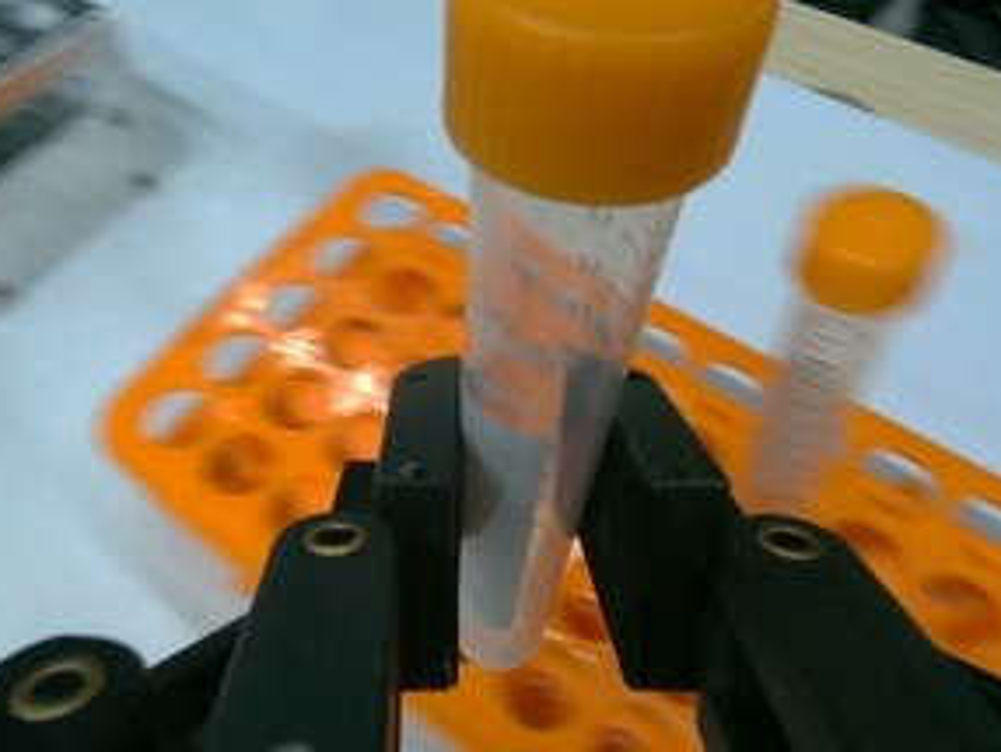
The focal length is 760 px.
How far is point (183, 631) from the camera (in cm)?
21.5
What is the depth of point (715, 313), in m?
0.27
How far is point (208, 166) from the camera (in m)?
0.32
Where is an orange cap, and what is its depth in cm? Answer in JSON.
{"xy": [607, 33], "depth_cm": 4.4}
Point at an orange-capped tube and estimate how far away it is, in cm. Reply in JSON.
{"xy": [869, 246], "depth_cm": 11.6}
